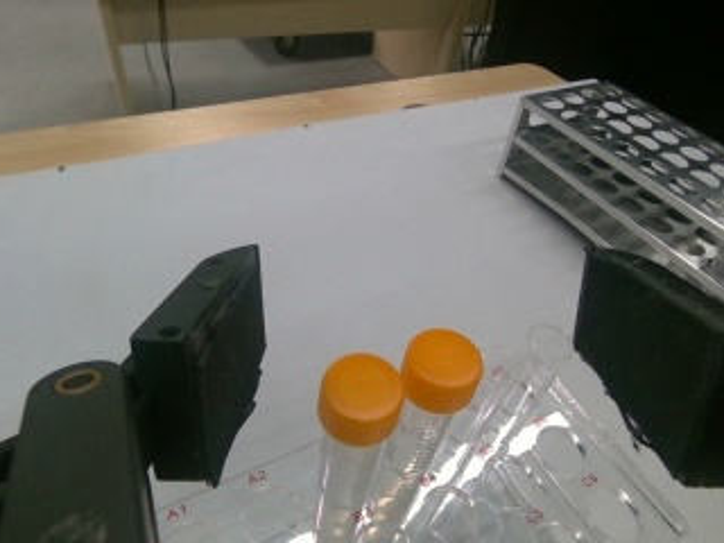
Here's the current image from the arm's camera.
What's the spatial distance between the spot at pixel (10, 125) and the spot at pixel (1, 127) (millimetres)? 27 mm
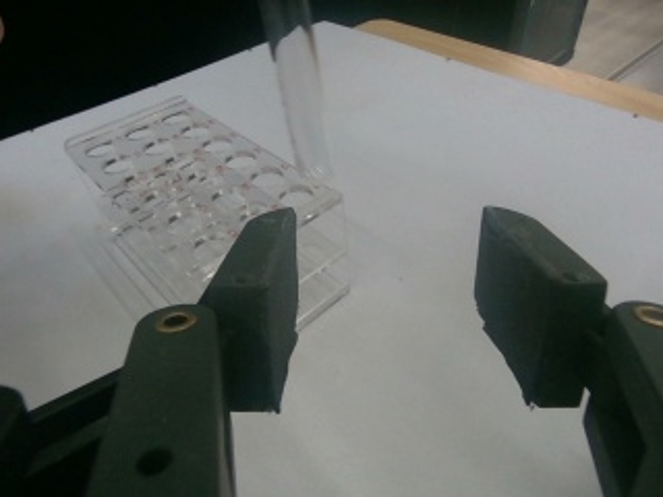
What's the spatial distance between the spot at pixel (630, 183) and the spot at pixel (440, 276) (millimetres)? 173 mm
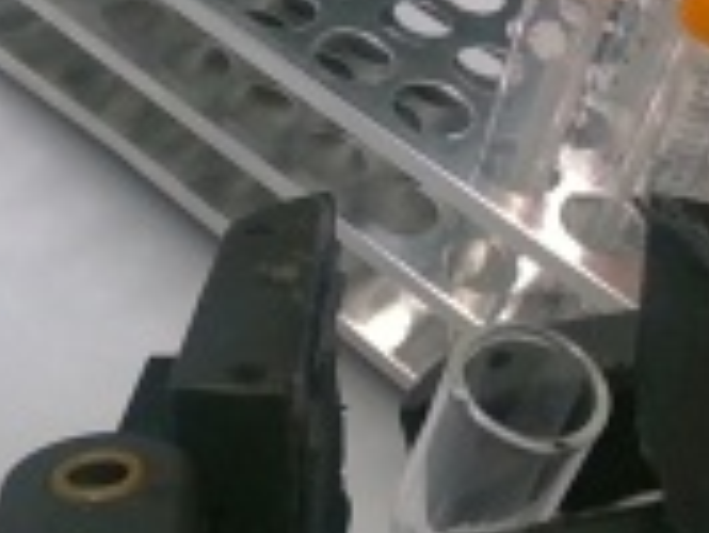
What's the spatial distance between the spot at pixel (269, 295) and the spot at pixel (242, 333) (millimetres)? 7 mm
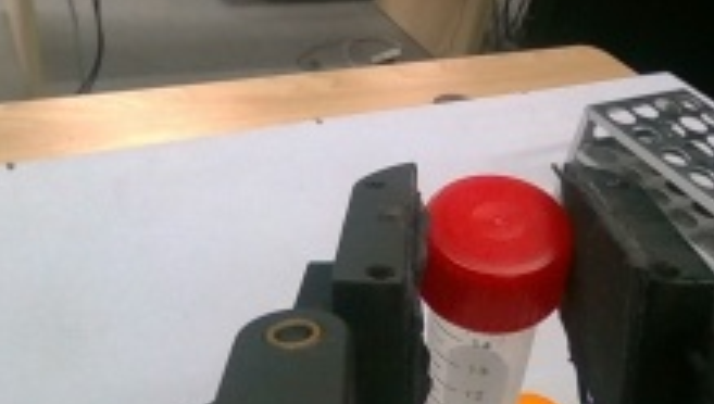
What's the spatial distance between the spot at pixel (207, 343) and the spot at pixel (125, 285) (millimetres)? 56 mm
